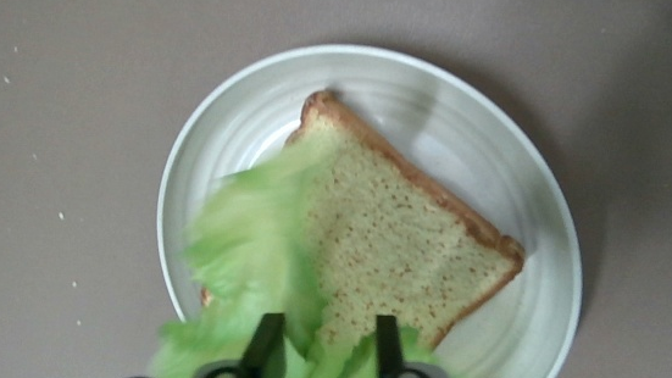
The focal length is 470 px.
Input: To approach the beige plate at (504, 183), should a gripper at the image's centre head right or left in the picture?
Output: right
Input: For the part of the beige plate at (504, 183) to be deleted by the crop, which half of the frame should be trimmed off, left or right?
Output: right
